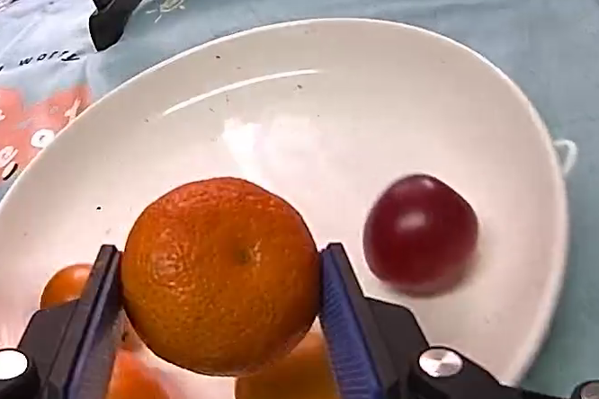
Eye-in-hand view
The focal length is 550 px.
What is the depth value of the small orange fruit at (x=220, y=261)?
Options: 4 inches | 2 inches | 9 inches
4 inches
More than 0.75 inches wide: is that true of the small orange fruit at (x=220, y=261)?
Options: No | Yes
Yes
